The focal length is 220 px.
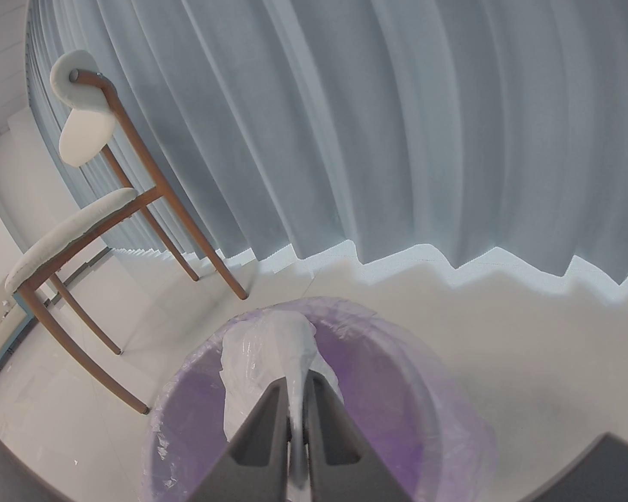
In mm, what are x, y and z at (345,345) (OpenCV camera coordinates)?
(26, 75, 169)

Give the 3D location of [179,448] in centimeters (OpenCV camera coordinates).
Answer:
(-11.7, 17.2, 13.0)

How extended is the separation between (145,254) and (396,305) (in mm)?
1951

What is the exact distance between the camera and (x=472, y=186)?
34.4 centimetres

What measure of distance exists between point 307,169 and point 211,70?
0.384 m

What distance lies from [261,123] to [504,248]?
2.051 ft

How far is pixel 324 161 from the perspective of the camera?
1.769 feet

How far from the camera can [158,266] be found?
1186 mm

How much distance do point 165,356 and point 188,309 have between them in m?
0.194

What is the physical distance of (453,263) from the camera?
0.443 m

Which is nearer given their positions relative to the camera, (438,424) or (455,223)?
(438,424)

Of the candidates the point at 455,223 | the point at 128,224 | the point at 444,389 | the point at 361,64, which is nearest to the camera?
the point at 444,389

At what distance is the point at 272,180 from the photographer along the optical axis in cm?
52.9

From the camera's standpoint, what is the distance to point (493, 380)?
0.262m

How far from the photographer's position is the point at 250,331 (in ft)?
0.341

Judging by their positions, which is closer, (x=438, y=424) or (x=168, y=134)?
(x=438, y=424)

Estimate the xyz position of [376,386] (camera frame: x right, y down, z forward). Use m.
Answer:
(0.047, 0.097, 0.142)

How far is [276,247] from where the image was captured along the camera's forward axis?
74.9cm

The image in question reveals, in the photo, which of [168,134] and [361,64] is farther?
[168,134]

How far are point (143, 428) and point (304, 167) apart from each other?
77.1cm

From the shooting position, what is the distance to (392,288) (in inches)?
19.78

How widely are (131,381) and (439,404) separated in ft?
2.638

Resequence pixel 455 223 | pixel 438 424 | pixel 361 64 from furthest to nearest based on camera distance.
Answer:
pixel 455 223 → pixel 361 64 → pixel 438 424
